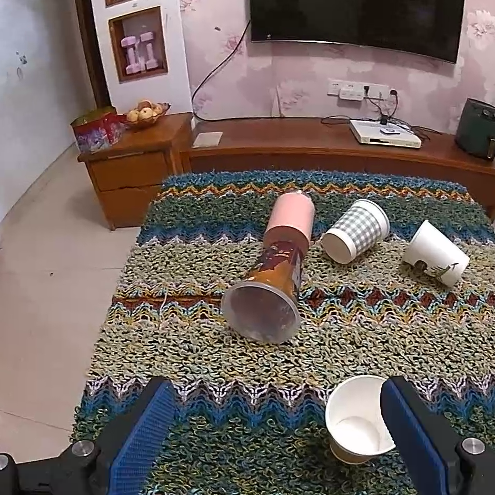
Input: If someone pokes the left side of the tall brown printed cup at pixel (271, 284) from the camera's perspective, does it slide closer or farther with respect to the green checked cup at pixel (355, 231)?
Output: closer
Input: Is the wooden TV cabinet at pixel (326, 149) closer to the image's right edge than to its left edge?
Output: yes
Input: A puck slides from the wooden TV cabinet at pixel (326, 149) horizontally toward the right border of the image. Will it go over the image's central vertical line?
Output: no
